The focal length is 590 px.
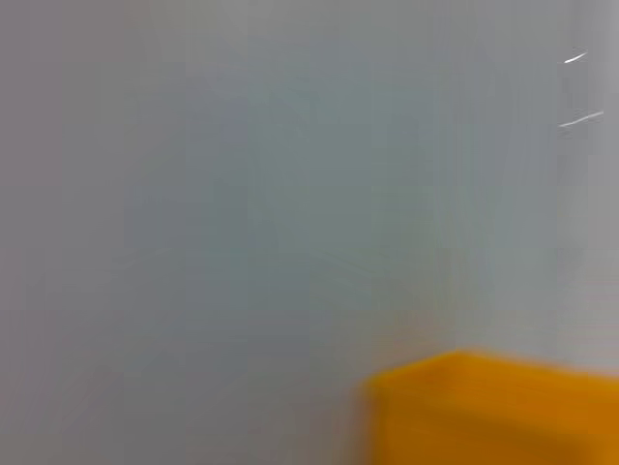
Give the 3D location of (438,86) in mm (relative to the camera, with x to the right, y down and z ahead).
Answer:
(127, -139, 555)

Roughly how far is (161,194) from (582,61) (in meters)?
0.668

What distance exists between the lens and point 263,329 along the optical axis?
1.338 feet

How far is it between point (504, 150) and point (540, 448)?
0.368 meters

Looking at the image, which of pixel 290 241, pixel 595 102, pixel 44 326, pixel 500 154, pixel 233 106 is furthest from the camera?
pixel 595 102

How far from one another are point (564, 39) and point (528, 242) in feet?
0.900

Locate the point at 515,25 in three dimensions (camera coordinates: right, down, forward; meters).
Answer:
(0.237, -0.234, 0.667)

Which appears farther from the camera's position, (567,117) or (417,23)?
(567,117)

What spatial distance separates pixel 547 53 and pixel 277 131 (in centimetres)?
48.8

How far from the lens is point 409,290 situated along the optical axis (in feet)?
1.775

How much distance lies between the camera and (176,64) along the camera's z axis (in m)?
0.345

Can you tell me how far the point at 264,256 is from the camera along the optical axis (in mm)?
405

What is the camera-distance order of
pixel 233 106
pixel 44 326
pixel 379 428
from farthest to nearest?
pixel 379 428 > pixel 233 106 > pixel 44 326

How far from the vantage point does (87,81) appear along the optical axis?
30.7 centimetres

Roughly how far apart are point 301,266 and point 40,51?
0.728 ft

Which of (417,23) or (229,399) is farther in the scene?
(417,23)

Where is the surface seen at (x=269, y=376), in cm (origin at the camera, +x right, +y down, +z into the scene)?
(-2.4, 9.9, 41.4)

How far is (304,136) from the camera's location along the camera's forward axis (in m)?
0.427

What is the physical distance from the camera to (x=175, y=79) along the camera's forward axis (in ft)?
1.132

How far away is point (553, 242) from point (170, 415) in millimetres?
613

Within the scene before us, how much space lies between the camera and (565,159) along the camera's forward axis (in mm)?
806

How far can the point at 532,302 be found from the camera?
0.758 meters

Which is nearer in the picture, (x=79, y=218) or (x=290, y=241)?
(x=79, y=218)
